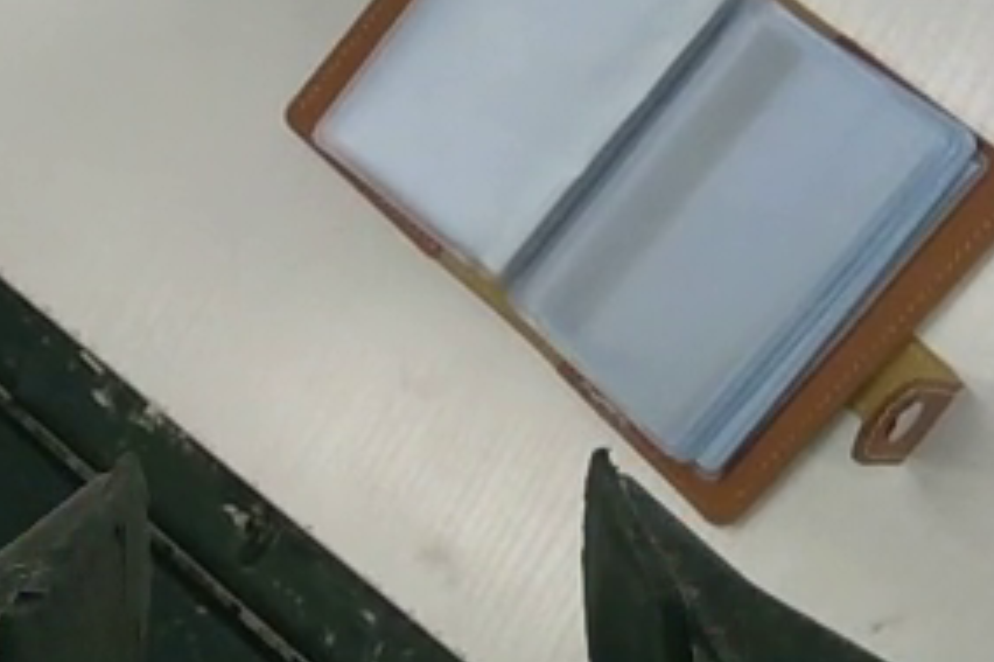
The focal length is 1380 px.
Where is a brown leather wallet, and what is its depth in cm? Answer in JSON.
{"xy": [855, 362], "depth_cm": 30.5}
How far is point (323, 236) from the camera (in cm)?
38.2
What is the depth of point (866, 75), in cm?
30.7
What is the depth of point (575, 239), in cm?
33.3
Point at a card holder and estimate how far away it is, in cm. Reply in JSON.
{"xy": [715, 211], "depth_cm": 31.7}
